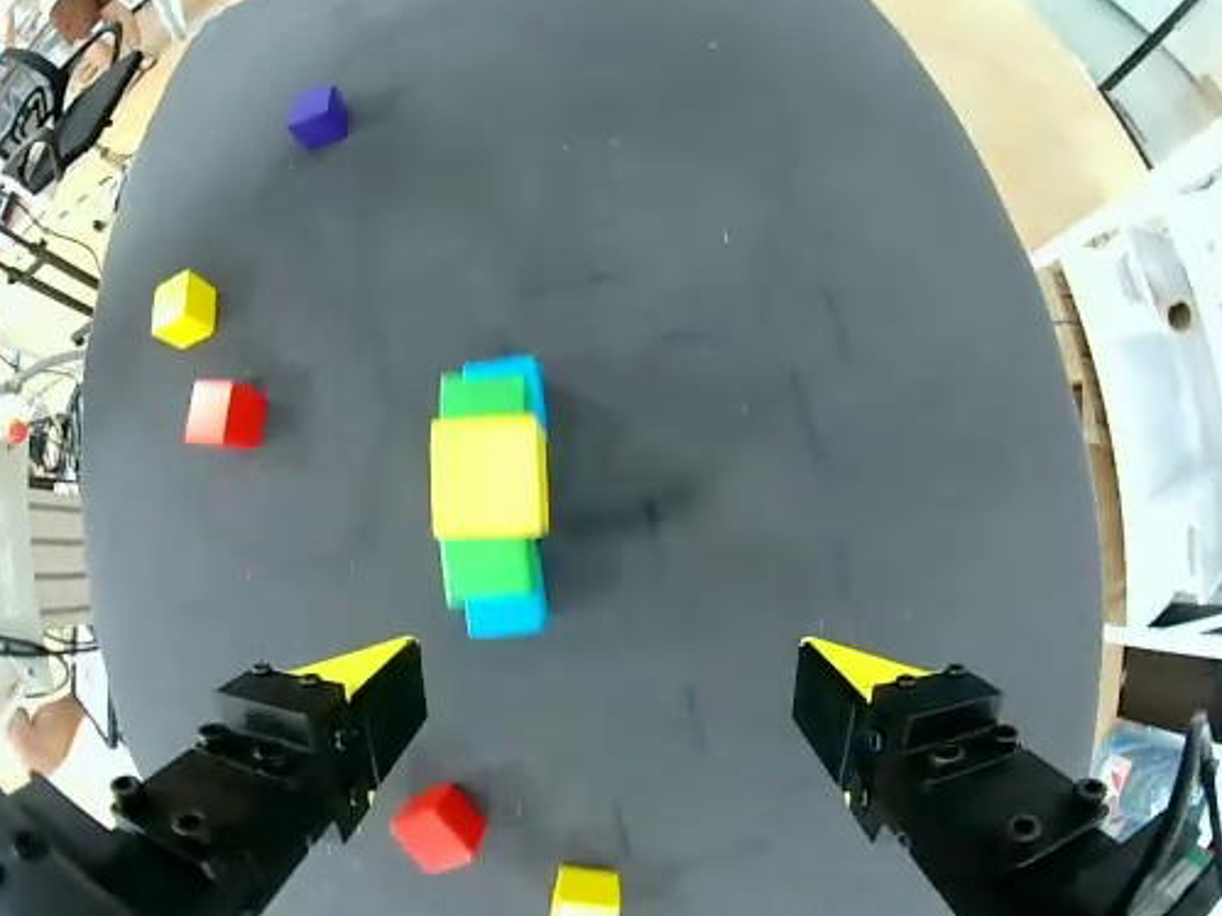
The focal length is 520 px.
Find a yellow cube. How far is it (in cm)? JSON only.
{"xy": [491, 459], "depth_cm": 13.5}
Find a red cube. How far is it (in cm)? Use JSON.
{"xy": [228, 407], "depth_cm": 19.0}
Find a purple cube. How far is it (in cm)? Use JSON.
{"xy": [322, 121], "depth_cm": 21.6}
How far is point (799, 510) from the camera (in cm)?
22.8
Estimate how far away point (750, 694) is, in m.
0.217
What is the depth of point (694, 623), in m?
0.220
